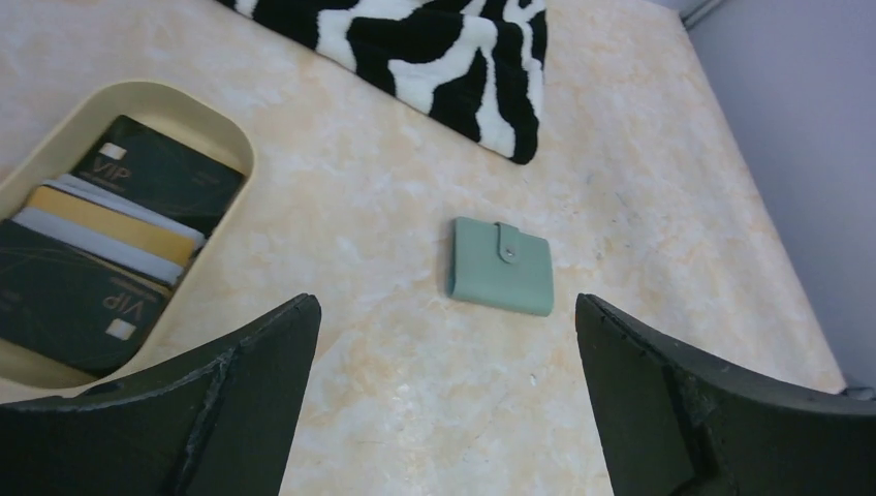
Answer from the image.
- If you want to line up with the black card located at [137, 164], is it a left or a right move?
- Looks like left.
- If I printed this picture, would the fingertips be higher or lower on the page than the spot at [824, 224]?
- In the picture, the fingertips appear lower than the spot at [824, 224].
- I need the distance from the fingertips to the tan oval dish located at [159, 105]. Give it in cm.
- It measures 26.4 centimeters.
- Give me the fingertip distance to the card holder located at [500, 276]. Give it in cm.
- About 25.0 centimeters straight-line.
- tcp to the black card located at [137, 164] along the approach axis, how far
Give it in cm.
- 14.4 centimeters ahead.
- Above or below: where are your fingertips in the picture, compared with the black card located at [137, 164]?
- In the picture, the fingertips are below the black card located at [137, 164].
